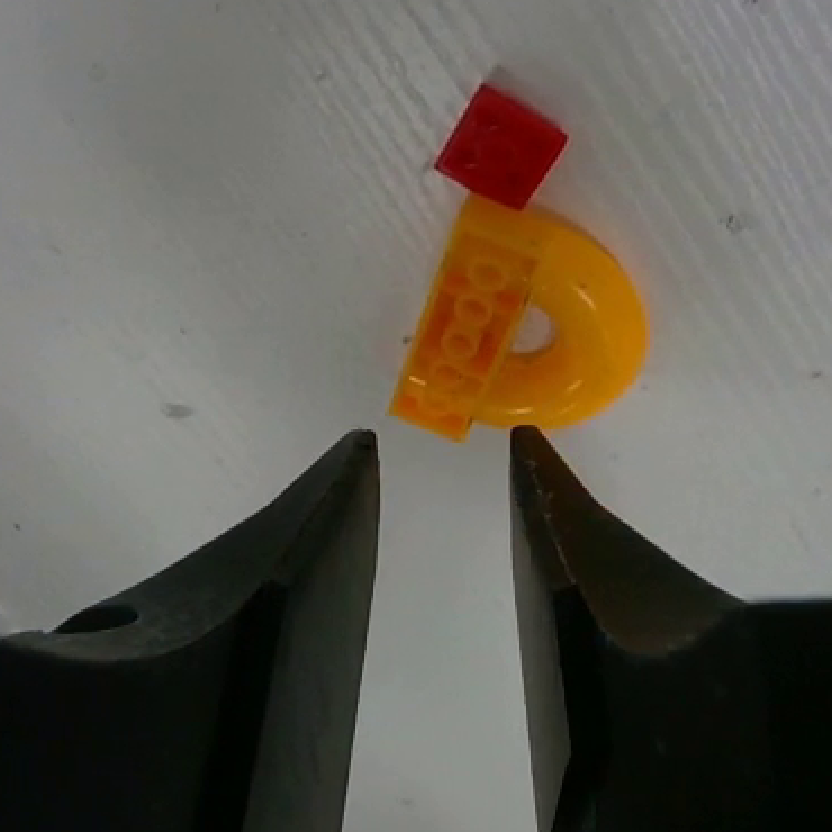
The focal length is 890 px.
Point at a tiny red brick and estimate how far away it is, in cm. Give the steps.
Location: (502, 151)
Edge pixels: (458, 124), (545, 176)
Size in the image = √((545 − 458)² + (176 − 124)²) = 101 px
Physical size ≈ 1.6 cm
Distance = focal length × physical size / size in the image = 890 × 1.6 / 101 = 14.1 cm
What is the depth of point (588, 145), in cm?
14.2
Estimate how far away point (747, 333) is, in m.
0.154
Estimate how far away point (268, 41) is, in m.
0.145
